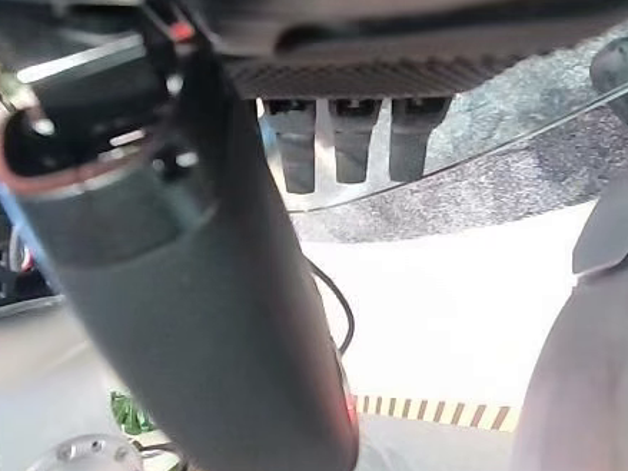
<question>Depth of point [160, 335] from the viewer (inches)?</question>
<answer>It's 2.7 inches away.</answer>
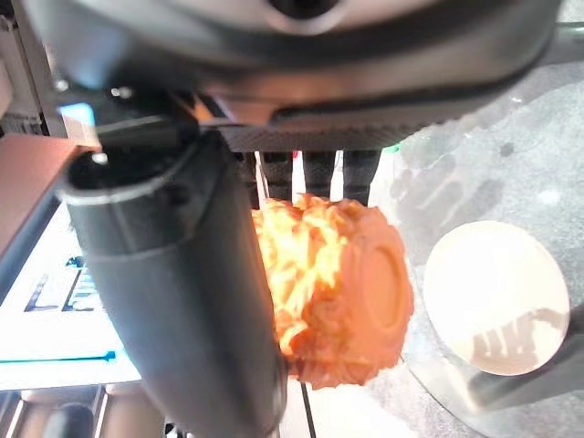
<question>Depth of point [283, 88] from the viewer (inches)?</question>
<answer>It's 2.1 inches away.</answer>
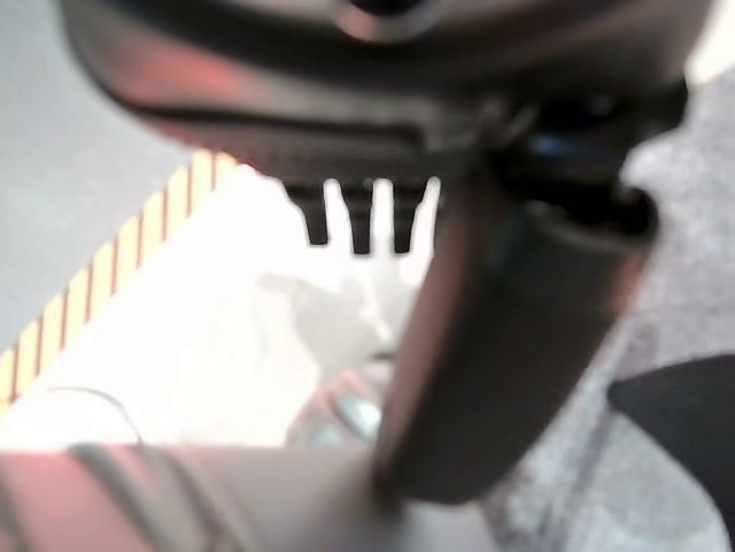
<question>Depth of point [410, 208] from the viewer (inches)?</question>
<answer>It's 6.1 inches away.</answer>
